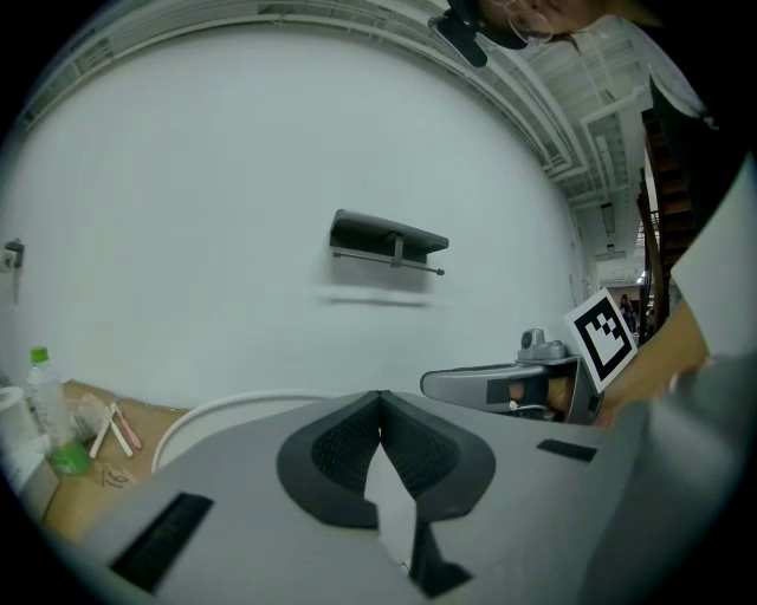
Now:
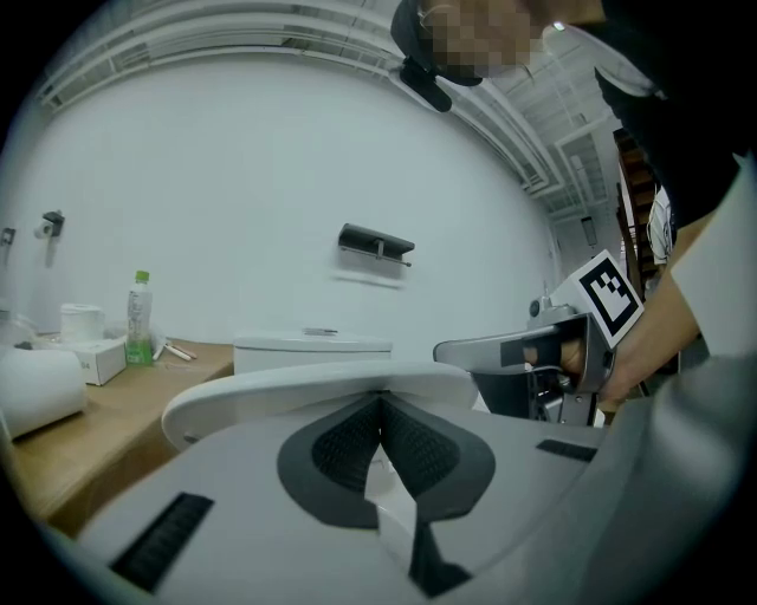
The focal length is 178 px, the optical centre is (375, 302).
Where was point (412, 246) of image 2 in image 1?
[444, 243]
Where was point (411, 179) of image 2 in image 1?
[429, 148]
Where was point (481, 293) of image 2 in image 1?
[516, 299]
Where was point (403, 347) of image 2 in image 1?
hidden
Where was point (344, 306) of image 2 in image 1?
[344, 343]
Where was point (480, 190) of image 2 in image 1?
[507, 170]
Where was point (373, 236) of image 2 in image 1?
[385, 229]
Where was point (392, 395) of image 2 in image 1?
on the gripper
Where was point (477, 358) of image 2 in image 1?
moved
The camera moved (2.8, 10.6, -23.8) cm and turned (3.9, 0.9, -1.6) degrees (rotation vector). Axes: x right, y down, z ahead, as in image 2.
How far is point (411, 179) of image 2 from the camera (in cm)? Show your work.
In image 1: (429, 148)
Lens distortion: too large to triangulate
Depth ~ 82.1 cm
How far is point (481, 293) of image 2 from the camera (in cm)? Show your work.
In image 1: (516, 299)
Lens distortion: too large to triangulate
Depth ~ 97.2 cm
